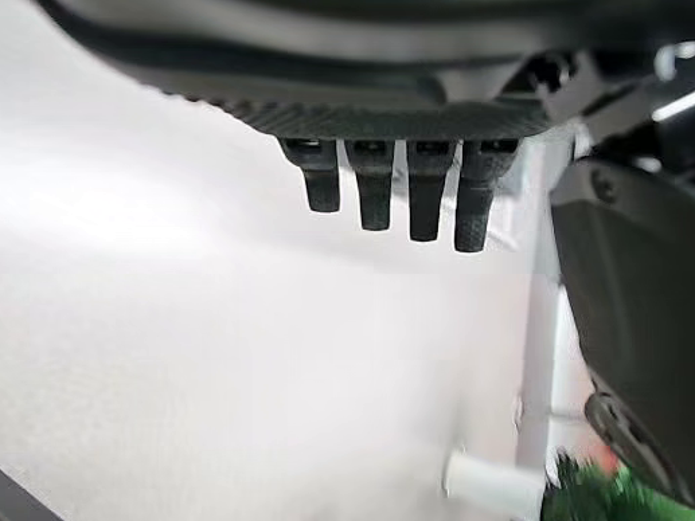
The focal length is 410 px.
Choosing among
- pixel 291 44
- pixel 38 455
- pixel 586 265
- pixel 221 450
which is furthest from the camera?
pixel 221 450

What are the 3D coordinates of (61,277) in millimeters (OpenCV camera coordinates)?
(-412, 25, 644)

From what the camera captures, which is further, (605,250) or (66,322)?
(66,322)

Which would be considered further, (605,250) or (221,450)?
(221,450)

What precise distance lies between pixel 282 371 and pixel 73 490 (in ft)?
1.458

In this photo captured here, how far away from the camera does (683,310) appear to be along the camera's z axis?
57mm

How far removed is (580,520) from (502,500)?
354 millimetres

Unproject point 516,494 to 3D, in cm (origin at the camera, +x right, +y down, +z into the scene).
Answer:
(70.0, 97.1, 160.8)

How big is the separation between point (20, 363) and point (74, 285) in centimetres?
12.2

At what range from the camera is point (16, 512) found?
0.515m

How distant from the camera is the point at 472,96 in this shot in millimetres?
56

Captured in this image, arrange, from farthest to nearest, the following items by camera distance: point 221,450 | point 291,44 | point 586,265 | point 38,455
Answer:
point 221,450 → point 38,455 → point 586,265 → point 291,44

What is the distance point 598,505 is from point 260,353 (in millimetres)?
1321

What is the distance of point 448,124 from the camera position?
0.072 meters

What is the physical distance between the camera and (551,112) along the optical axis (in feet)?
0.201

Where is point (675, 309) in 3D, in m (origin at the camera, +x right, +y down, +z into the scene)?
(0.051, 0.008, 0.058)

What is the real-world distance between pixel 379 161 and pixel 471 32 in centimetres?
7.6

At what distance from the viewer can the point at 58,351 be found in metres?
0.641

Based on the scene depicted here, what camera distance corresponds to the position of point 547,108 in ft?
0.200

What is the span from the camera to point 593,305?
0.244ft

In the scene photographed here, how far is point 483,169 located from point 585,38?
0.235ft

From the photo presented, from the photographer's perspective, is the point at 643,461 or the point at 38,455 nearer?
the point at 643,461

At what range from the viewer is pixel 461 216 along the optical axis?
0.150 meters
